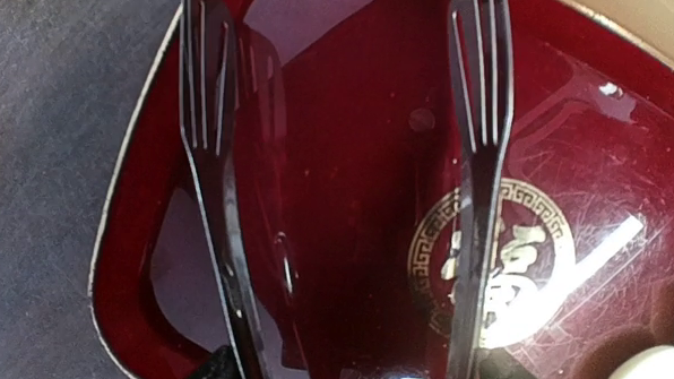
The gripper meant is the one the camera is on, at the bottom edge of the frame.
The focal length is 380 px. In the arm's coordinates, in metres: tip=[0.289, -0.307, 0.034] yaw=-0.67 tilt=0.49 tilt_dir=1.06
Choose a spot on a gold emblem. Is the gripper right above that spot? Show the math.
Gold emblem: pixel (534, 250)
Where the gripper would land: (366, 340)
Offset right in the picture ≈ 0.053 m
Offset up in the picture ≈ 0.029 m
Picture right, in the arm's axes = (cos(yaw), sin(yaw)) = (cos(-0.67), sin(-0.67)) = (0.784, -0.621)
Picture up, in the arm's axes = (-sin(yaw), cos(yaw)) = (0.621, 0.784)
Move = offset right * picture right + offset up * picture up = 0.053 * (0.784, -0.621) + 0.029 * (0.621, 0.784) = (0.060, -0.010) m
Goal = tip + move = (0.289, -0.307) + (0.060, -0.010) = (0.349, -0.317) m
Length of the move = sqrt(0.060^2 + (-0.010)^2) = 0.061 m
Lined up (within 0.02 m)? 0.061 >= 0.02, so no
